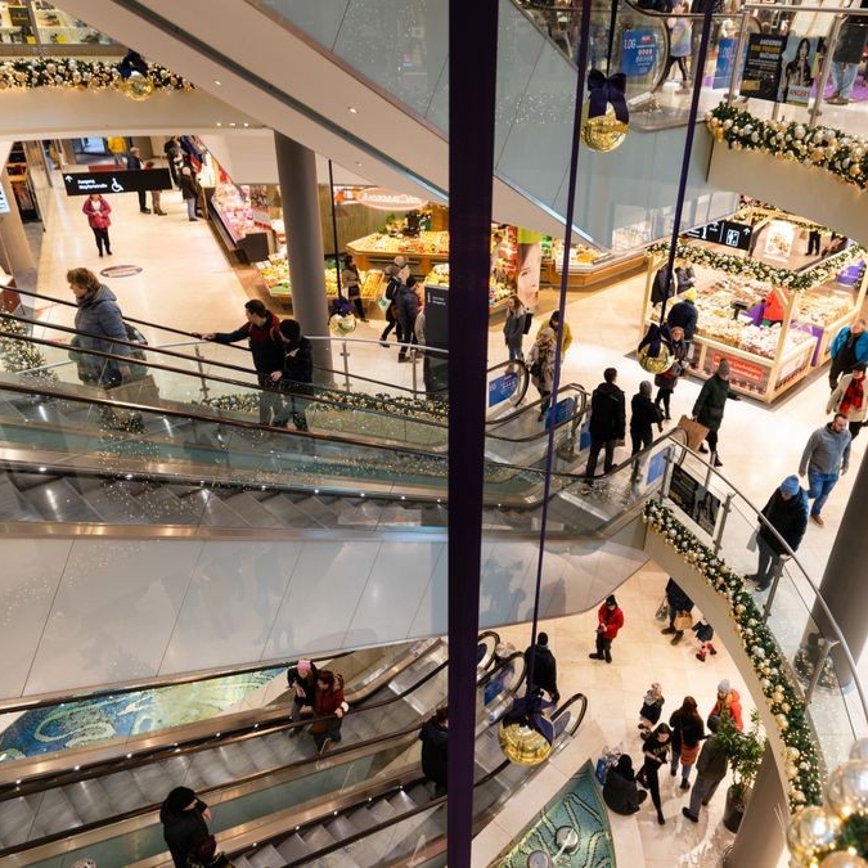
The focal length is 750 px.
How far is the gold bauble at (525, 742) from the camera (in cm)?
437.9
